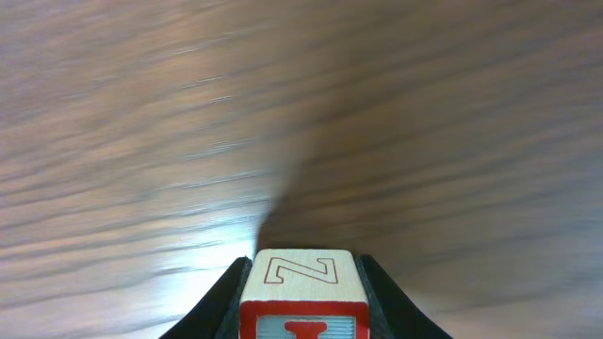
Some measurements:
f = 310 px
Input: Check: point (252, 180) nearer than 2 inches to camera?
Options: No | Yes
Output: No
Input: Now find how far point (440, 35) is from point (212, 171). Round it.
Output: 3 inches
Input: Less than 1 inch between the lens and point (440, 35)?
Options: No | Yes
Output: No
Input: Can you tell how far point (348, 182) is from the camera?
Options: 4 inches | 6 inches
Output: 4 inches
